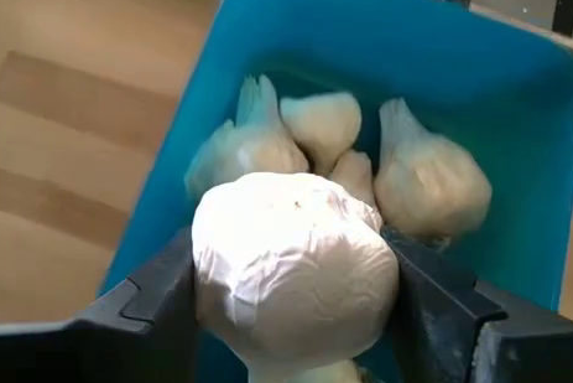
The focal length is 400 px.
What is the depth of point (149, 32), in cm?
19.8
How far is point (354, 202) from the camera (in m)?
0.097
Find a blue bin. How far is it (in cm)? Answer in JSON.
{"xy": [321, 26], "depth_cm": 16.1}
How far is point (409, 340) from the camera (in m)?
0.082
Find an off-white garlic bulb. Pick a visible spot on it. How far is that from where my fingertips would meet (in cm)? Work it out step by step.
Where the fingertips would meet: pixel (300, 245), depth ≈ 10.9 cm
Off-white garlic bulb: pixel (433, 189), depth ≈ 14.7 cm
Ahead = object depth − fingertip depth = 14.7 − 10.9 = 3.8 cm
Right of the fingertips ≈ 5.3 cm
Down from the fingertips ≈ -1.4 cm
Distance = √(ahead² + right² + down²) = √(3.8² + 5.3² + (-1.4)²) = 6.7 cm
